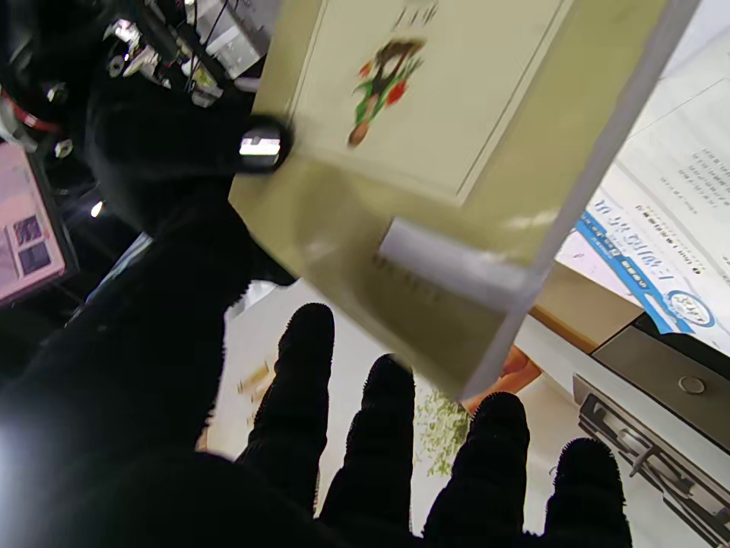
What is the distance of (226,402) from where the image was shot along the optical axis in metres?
1.026

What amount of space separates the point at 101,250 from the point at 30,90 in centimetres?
541.8

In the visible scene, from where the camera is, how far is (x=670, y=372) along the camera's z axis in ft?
1.688

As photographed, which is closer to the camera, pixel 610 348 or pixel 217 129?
pixel 217 129

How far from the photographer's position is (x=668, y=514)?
427 mm

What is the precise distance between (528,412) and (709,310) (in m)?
0.312

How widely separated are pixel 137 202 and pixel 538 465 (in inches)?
22.21

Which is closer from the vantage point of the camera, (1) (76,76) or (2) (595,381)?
(1) (76,76)

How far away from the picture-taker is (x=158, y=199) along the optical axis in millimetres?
178

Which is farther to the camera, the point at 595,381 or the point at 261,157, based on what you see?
the point at 595,381

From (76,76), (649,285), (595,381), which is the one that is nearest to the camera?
(76,76)

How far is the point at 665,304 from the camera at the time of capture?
383 mm

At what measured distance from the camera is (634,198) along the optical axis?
0.324 meters

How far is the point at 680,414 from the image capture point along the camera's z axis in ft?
1.575

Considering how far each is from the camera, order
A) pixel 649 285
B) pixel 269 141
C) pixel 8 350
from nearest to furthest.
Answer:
pixel 269 141 < pixel 649 285 < pixel 8 350

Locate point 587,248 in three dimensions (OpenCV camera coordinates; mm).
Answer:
(236, -27, 436)

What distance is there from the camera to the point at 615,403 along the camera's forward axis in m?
0.532

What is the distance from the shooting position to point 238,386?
104.3 centimetres

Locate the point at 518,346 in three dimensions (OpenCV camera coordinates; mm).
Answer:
(254, 120, 679)

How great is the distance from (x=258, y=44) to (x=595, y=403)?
59.94 inches

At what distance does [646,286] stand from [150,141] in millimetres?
424

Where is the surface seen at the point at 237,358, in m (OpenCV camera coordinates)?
(-0.344, 0.230, 1.126)

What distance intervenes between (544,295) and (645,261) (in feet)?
1.121
